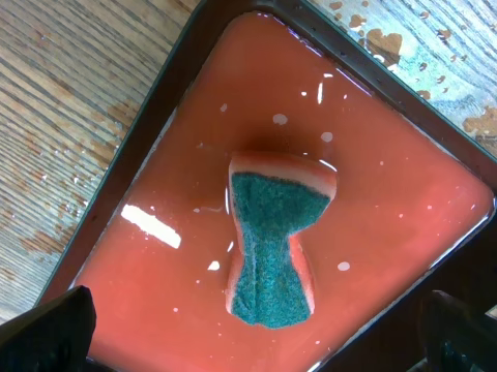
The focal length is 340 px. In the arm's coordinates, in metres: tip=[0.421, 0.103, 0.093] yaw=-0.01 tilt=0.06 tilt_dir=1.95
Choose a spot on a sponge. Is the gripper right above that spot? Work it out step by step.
Sponge: pixel (283, 186)
Where the gripper would land: (259, 203)
Error right in the image ≈ 0.010 m
Error up in the image ≈ 0.009 m
Image right, in the arm's axes = (cos(yaw), sin(yaw)) = (cos(-0.01), sin(-0.01)) = (1.000, -0.010)
Image up, in the arm's axes = (-sin(yaw), cos(yaw)) = (0.010, 1.000)
Move = error right × image right + error up × image up = 0.010 × (1.000, -0.010) + 0.009 × (0.010, 1.000) = (0.010, 0.009) m
New position = tip + move = (0.421, 0.103) + (0.010, 0.009) = (0.431, 0.112) m
Distance to move = √(0.010² + 0.009²) = 0.013 m
Lined up (within 0.02 m)? 0.013 < 0.02, so yes
